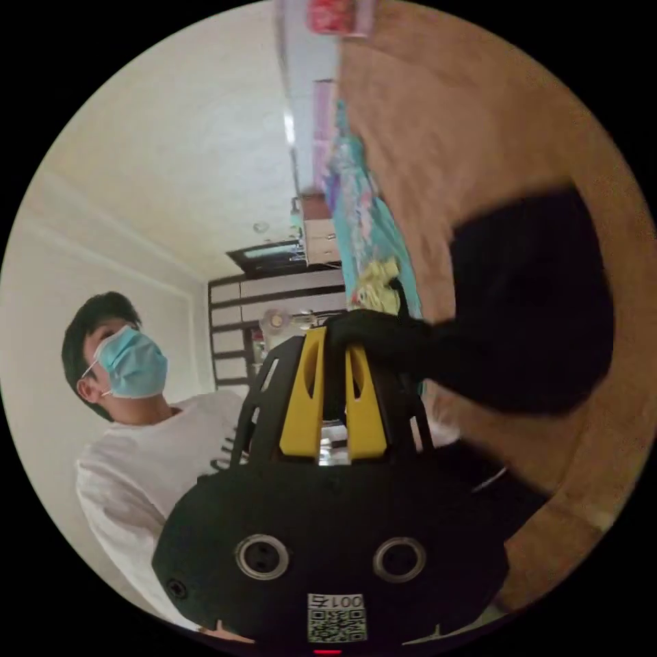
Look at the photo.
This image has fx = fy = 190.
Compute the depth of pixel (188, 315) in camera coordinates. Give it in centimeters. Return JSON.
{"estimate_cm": 351.2}

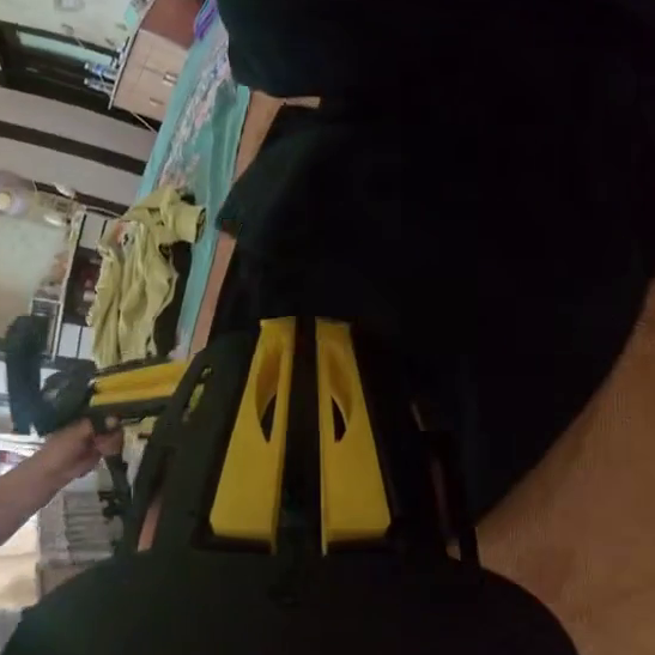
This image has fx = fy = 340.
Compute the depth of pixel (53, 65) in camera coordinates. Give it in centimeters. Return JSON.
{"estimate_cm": 207.1}

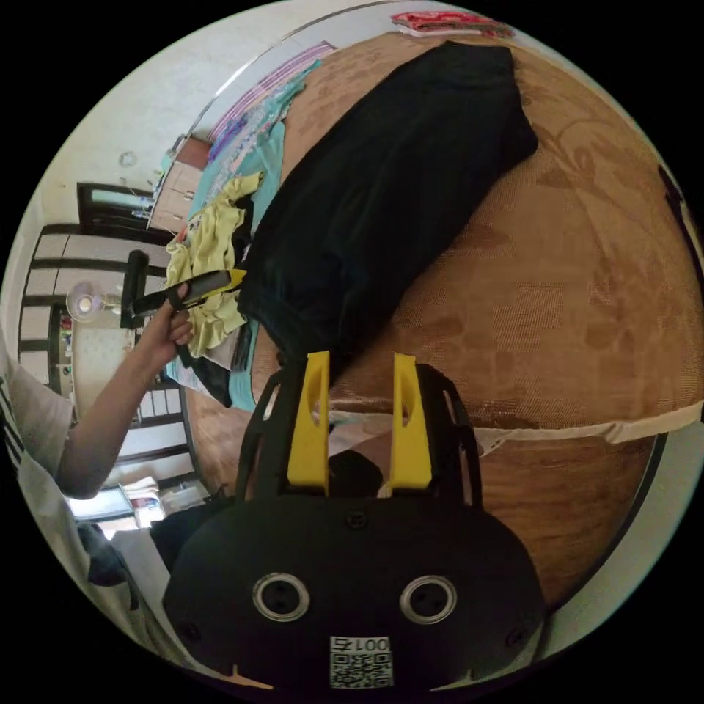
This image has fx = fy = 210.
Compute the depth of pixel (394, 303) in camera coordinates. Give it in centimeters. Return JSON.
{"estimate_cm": 22.0}

